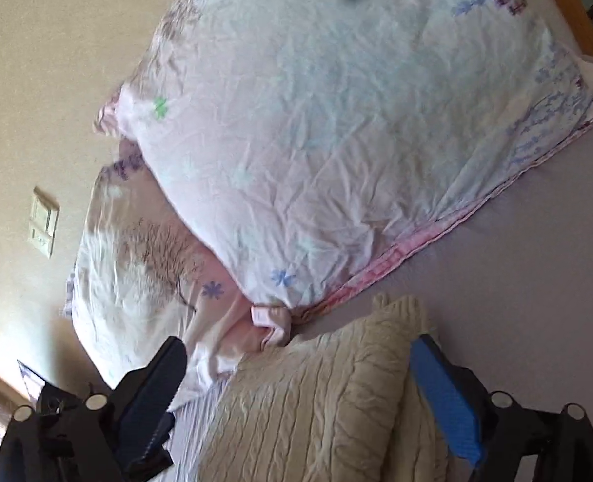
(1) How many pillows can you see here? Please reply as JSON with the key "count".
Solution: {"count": 2}
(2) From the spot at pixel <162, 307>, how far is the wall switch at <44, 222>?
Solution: 16.3 inches.
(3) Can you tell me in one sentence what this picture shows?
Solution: A gripper with two dark padded fingers is reaching toward a cream cable-knit item on a bed, with two floral-patterned pillows behind it and a beige wall to the left.
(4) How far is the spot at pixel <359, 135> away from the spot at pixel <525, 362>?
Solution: 7.0 inches.
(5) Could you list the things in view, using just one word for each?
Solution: pillows, knitwear, sheet, wall, switches, gripper
